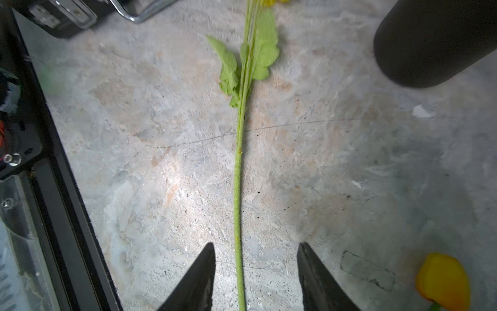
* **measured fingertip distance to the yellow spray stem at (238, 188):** 4.1 in.
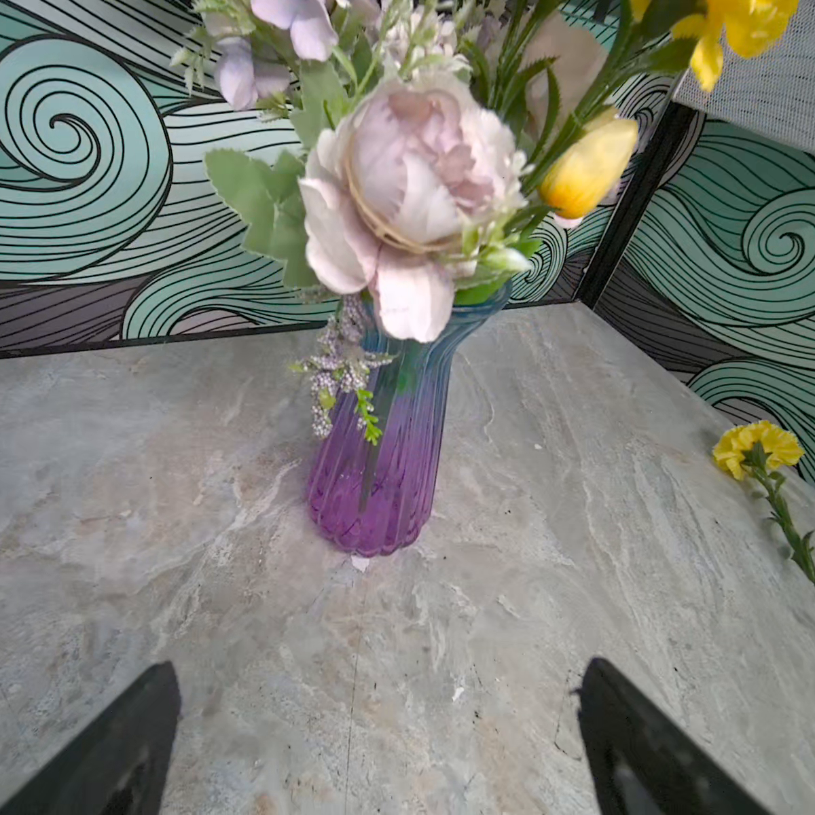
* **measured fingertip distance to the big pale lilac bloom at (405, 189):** 4.2 in.
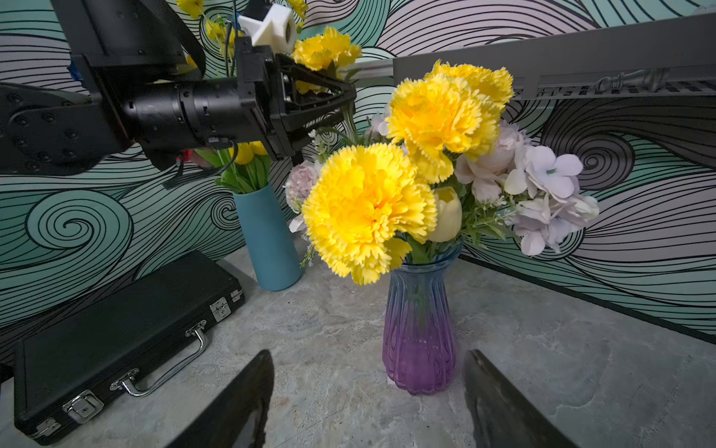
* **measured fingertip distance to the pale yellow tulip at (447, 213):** 5.1 in.
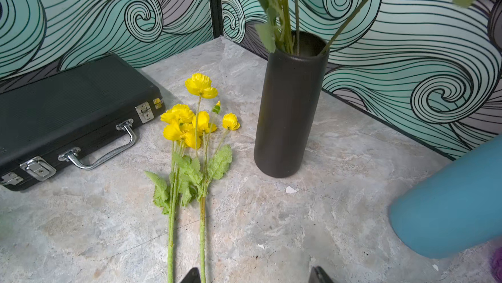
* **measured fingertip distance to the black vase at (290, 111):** 8.8 in.
